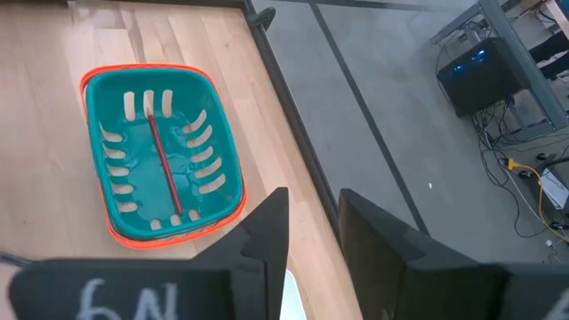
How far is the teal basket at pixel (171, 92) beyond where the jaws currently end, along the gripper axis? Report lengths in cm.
35.0 cm.
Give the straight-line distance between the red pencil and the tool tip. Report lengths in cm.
41.5 cm.
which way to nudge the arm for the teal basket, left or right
Left.
